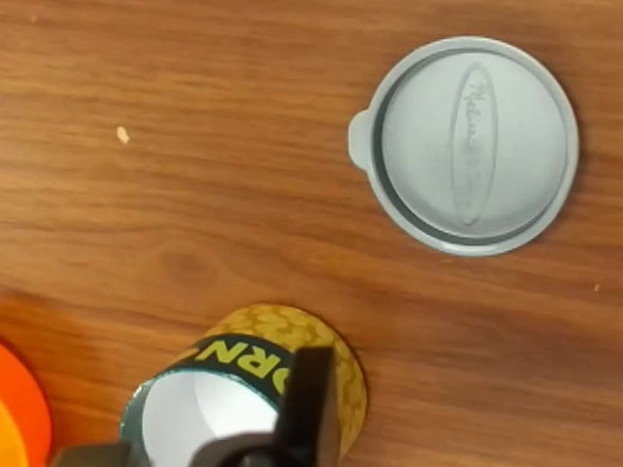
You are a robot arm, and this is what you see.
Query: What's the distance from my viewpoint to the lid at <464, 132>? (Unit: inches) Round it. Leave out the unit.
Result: 10
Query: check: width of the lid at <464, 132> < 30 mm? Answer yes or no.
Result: No.
